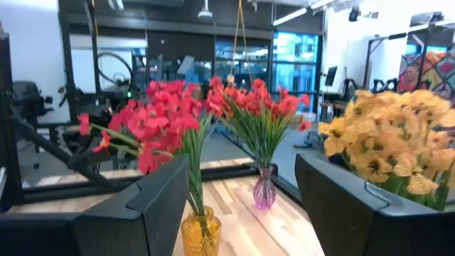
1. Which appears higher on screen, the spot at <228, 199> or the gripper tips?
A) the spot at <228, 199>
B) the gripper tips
B
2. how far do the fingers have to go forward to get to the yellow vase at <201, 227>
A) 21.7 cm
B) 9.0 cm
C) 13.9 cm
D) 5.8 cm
A
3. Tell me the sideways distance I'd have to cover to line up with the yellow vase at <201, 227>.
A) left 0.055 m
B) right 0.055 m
A
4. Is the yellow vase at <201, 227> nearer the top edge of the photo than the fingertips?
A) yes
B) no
B
